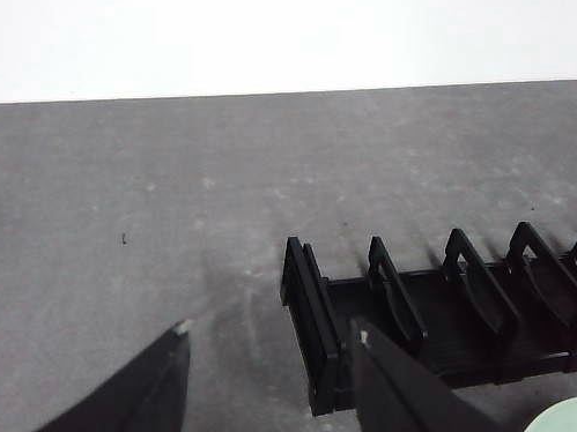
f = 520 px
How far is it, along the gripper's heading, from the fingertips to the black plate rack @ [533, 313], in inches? 12.3in
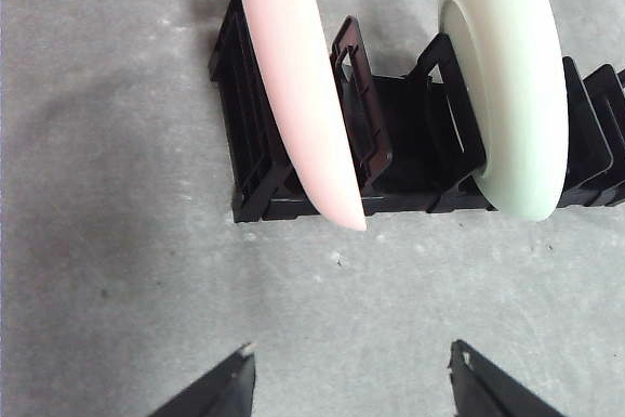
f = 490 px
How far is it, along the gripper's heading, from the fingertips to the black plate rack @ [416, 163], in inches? 11.2in
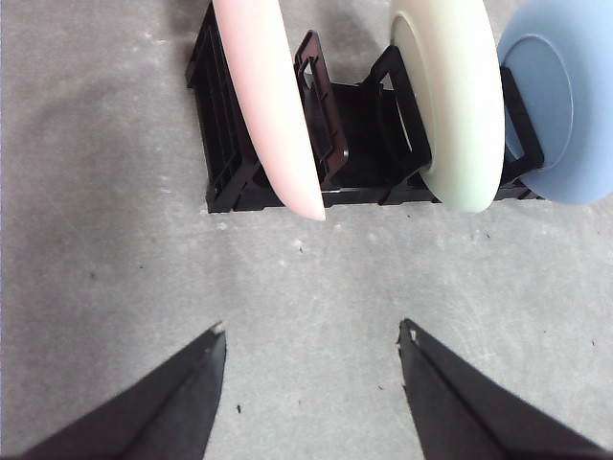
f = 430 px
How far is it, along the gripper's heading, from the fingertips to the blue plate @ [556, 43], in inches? 10.5in
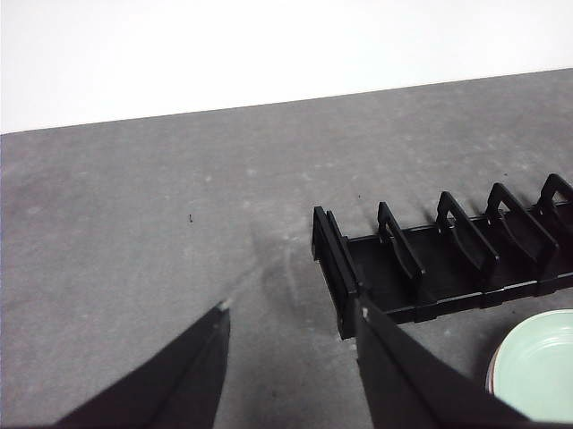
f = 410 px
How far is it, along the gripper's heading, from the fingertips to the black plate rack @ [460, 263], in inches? 12.4in
